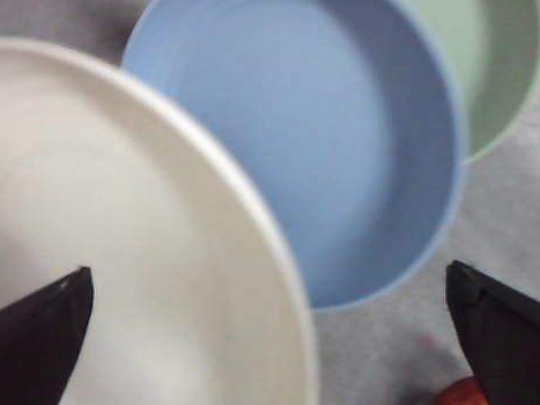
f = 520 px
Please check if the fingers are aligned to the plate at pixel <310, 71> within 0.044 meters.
Yes
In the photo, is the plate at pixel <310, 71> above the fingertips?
Yes
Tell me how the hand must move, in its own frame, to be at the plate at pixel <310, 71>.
Right 0.022 meters; up 0.025 meters; forward 0.174 meters
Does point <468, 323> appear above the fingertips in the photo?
No
